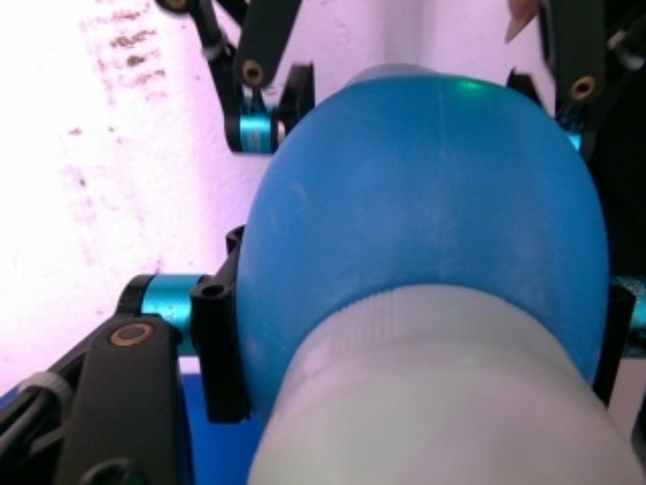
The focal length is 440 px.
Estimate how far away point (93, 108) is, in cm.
26.5
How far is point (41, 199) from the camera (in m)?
0.286
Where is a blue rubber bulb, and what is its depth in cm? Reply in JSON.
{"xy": [426, 188], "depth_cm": 7.8}
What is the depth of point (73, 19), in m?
0.250
